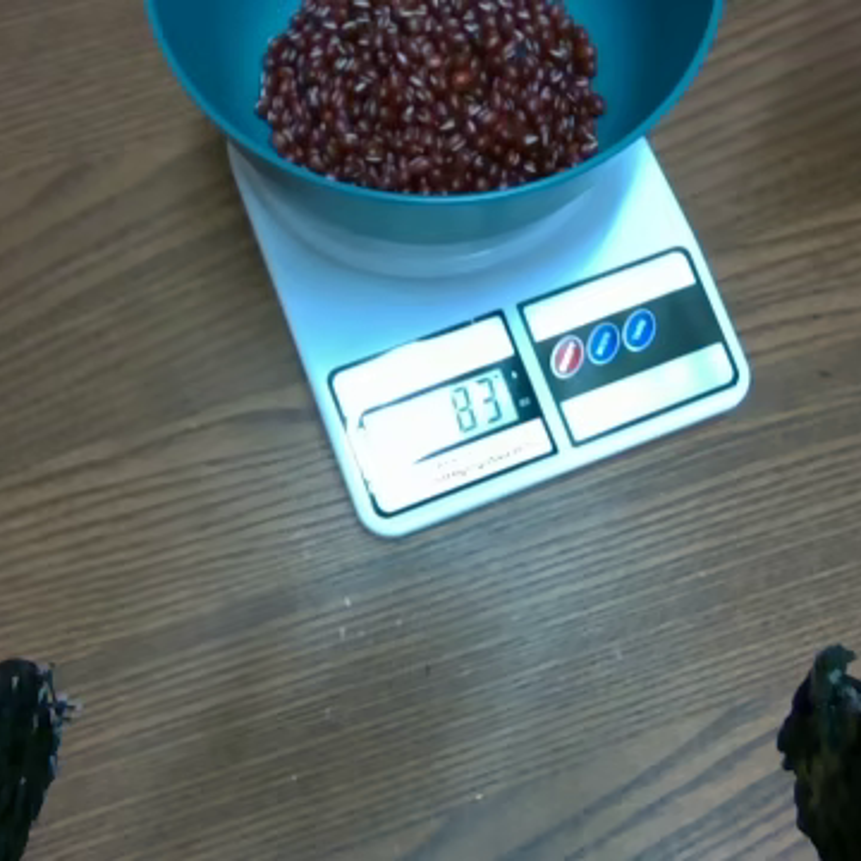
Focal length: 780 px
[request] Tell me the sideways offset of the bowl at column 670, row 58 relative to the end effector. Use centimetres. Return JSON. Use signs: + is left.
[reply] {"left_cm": -7.1}
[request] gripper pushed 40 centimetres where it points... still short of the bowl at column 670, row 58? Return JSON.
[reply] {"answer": false}
